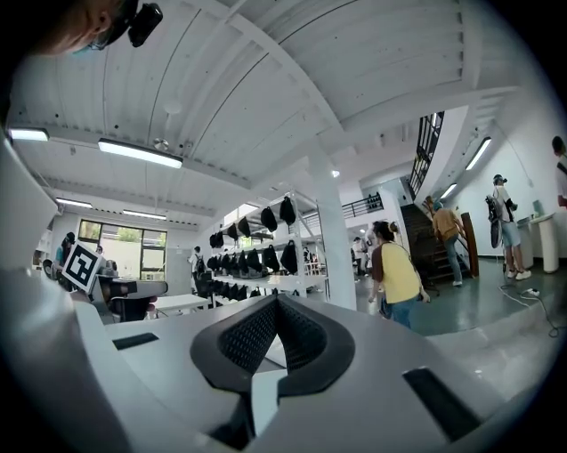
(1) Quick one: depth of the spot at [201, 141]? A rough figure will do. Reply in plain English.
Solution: The spot at [201, 141] lies at roughly 60 inches from the camera.
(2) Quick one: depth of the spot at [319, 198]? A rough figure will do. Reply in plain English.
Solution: The spot at [319, 198] lies at roughly 62 inches from the camera.
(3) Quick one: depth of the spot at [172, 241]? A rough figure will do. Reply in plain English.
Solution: The spot at [172, 241] lies at roughly 154 inches from the camera.
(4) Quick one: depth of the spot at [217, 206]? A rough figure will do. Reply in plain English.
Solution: The spot at [217, 206] lies at roughly 138 inches from the camera.
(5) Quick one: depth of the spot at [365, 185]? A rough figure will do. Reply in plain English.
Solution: The spot at [365, 185] lies at roughly 253 inches from the camera.
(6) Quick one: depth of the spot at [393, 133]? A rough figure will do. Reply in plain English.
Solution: The spot at [393, 133] lies at roughly 161 inches from the camera.
